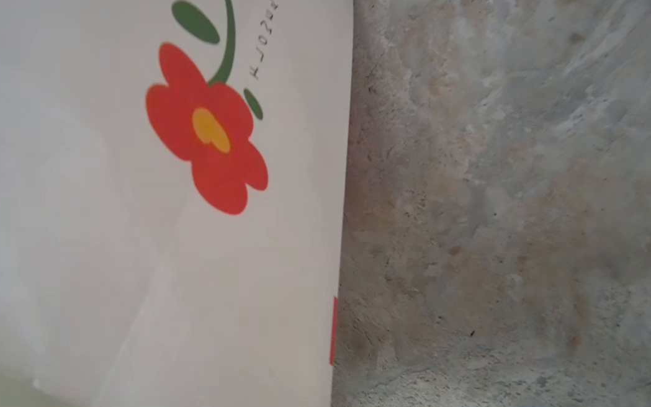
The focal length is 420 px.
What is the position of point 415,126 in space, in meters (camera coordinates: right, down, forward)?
(0.043, -0.034, 0.231)

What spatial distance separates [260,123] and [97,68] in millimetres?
57

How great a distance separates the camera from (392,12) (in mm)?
257

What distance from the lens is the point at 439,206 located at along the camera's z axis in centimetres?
21.4

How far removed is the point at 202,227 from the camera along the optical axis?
9.8cm

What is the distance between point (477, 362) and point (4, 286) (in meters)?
0.181

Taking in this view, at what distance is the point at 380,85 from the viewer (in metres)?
0.248

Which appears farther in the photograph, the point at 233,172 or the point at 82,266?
the point at 233,172

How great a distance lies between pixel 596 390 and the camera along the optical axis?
0.546ft

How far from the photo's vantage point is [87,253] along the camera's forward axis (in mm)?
69

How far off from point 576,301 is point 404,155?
97 mm

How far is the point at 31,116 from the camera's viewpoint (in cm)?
7.1

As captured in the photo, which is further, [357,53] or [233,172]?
[357,53]

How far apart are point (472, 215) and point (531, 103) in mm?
51

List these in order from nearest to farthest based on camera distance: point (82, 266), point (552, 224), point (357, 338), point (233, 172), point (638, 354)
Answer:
1. point (82, 266)
2. point (233, 172)
3. point (638, 354)
4. point (552, 224)
5. point (357, 338)

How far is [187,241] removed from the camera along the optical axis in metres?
0.092

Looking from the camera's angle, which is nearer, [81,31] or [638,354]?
[81,31]

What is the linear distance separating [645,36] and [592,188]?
58 millimetres

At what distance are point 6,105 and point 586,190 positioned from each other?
0.198 metres

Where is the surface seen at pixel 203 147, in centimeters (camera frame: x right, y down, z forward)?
(-3.3, -1.3, 11.0)

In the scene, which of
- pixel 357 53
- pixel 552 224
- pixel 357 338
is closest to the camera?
pixel 552 224

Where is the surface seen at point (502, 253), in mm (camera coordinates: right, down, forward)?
(75, 22, 195)

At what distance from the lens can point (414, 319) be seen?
20.4cm
